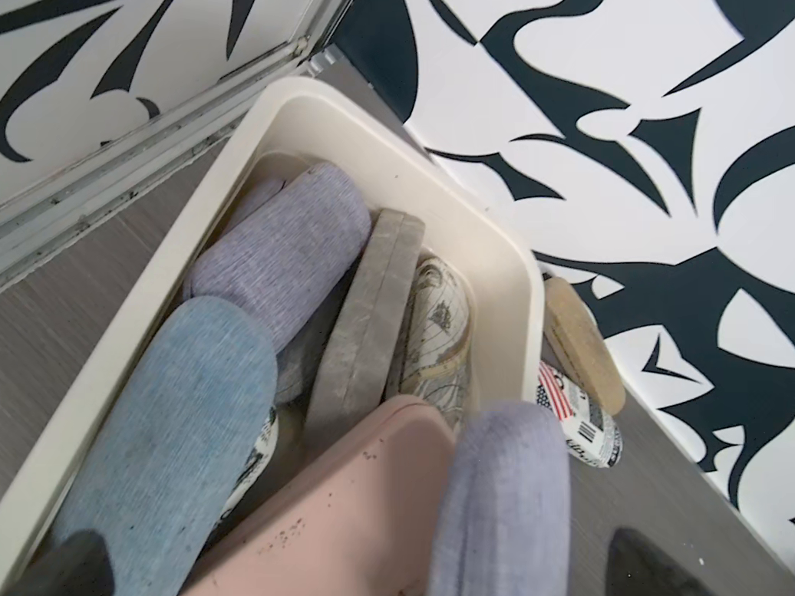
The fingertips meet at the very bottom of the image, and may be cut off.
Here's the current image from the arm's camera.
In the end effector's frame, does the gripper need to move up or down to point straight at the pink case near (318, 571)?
Go down.

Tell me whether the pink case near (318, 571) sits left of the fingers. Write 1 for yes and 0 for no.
1

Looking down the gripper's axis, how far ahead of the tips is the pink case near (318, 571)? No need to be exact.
0.08 metres along the approach axis.

